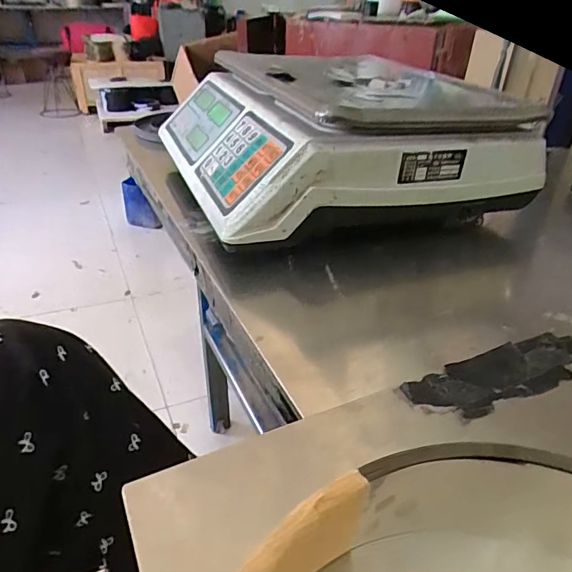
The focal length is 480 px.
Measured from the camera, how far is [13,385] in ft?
1.180

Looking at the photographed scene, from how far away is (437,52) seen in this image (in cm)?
105.9

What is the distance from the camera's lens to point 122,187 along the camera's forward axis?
2184mm

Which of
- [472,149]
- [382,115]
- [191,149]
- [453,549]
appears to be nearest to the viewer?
[453,549]

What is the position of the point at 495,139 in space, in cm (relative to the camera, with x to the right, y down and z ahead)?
(18.6, -12.9, 42.9)

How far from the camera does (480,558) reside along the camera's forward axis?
7.67 inches

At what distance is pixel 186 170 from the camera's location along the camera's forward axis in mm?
496

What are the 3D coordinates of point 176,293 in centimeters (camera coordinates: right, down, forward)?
(-41.2, 2.9, 178.5)

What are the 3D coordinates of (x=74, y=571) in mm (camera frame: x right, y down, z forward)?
(-188, 253, 413)

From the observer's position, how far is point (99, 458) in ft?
1.278

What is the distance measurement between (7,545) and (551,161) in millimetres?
848

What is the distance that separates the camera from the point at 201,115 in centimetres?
55.4

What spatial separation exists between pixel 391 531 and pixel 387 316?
29.8cm

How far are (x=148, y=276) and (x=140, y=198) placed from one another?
17.60 inches

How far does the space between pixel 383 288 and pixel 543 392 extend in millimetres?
209

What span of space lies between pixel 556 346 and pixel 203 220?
32.9cm

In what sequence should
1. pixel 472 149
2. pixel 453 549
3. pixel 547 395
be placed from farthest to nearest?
pixel 472 149 > pixel 547 395 > pixel 453 549

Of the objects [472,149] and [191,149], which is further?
[191,149]

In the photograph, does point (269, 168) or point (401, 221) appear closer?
point (269, 168)

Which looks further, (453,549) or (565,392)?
(565,392)

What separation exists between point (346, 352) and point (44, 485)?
29.1cm

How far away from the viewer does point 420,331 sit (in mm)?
488

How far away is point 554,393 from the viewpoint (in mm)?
278
